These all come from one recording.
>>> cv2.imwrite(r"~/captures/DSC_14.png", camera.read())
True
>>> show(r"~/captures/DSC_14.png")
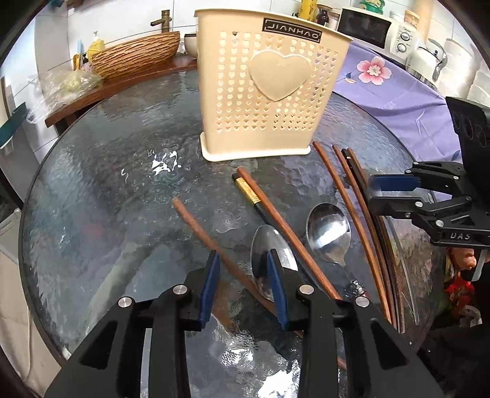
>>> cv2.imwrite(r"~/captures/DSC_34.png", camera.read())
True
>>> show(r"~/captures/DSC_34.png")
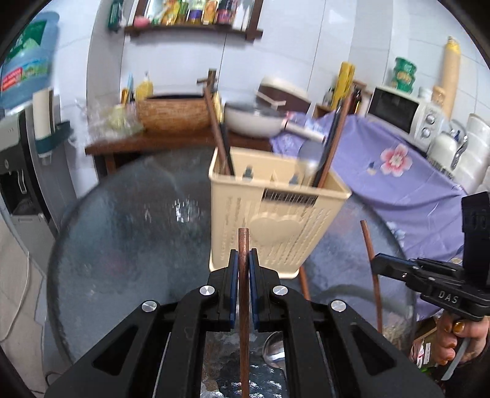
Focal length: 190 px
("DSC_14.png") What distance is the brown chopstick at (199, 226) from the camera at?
153 mm.
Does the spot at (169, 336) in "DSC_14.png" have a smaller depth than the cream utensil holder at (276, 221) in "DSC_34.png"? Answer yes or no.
Yes.
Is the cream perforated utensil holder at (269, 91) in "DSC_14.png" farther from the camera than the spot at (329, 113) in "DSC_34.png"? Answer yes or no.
No.
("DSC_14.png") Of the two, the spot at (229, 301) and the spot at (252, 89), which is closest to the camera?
The spot at (229, 301).
